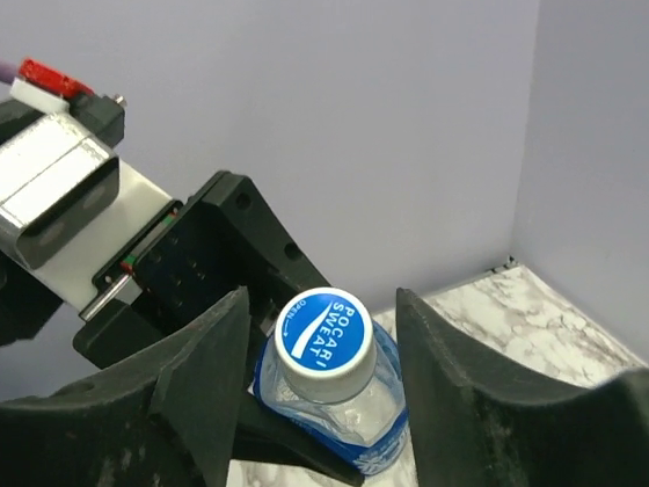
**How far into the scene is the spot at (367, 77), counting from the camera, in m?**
0.654 metres

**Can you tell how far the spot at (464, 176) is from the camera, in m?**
0.815 metres

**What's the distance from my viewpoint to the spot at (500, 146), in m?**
0.809 metres

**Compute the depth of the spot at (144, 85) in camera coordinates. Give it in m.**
0.562 metres

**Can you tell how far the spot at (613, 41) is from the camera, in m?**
0.605 metres

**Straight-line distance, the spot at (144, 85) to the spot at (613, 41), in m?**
0.628 metres

